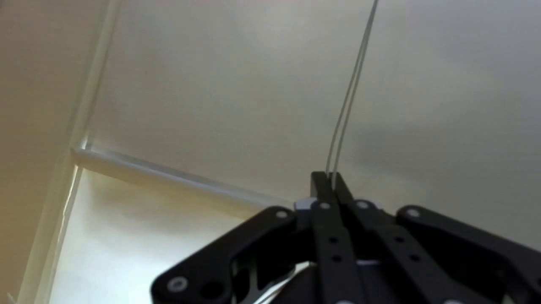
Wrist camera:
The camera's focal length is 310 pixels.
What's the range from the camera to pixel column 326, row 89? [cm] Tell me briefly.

Roughly 23.3cm.

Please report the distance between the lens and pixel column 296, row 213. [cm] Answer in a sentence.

Its depth is about 12.6cm.

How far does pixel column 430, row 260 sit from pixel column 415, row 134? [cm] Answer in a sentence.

I'd say 15.4cm.

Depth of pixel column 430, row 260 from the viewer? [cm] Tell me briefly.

Depth: 8.8cm.

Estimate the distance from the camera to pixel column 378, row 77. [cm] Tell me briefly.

Around 22.8cm.

